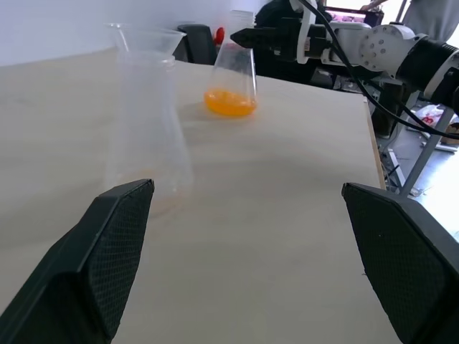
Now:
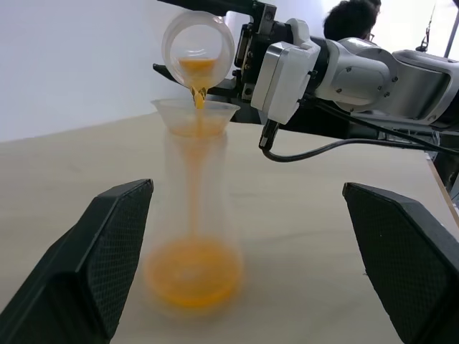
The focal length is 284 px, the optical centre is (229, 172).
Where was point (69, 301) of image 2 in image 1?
on the gripper
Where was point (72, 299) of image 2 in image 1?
on the gripper
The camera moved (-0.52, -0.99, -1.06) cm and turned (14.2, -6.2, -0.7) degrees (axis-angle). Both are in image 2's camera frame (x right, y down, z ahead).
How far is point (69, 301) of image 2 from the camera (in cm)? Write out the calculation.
In image 1: it moves with the camera, so can't triangulate
Estimated depth ≈ 5.7 cm
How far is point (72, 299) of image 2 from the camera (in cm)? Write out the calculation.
In image 1: it moves with the camera, so can't triangulate
Estimated depth ≈ 5.7 cm
